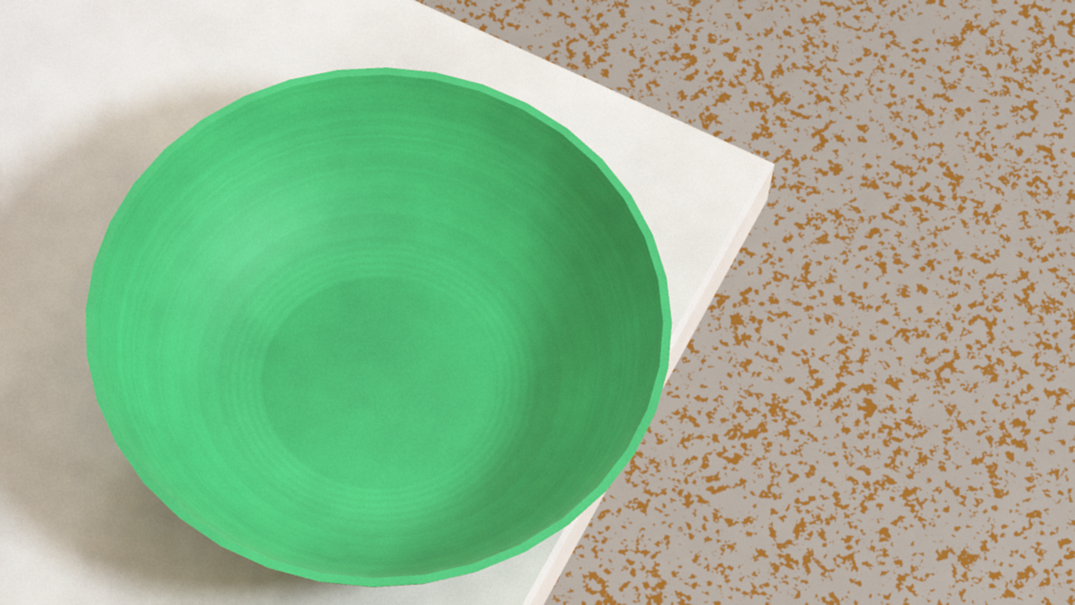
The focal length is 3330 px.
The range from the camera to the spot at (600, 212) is 114.0cm.
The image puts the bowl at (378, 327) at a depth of 115.6cm.
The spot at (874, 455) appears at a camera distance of 211.0cm.
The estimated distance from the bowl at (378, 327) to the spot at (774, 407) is 99.1cm.
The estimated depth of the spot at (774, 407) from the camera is 212.3cm.
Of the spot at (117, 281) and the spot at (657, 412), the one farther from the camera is the spot at (657, 412).
